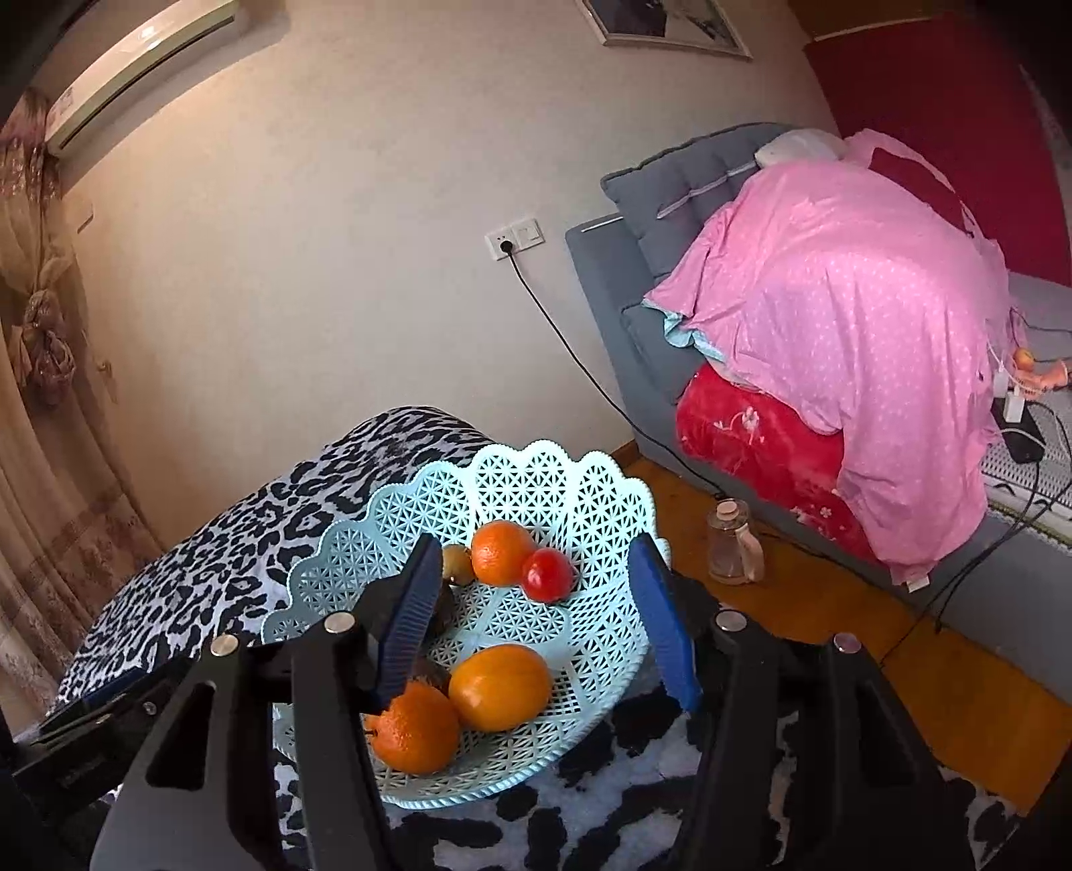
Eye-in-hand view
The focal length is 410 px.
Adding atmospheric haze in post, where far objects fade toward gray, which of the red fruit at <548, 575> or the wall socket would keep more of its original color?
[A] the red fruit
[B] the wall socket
[A]
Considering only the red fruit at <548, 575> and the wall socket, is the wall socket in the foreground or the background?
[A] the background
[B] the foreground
[A]
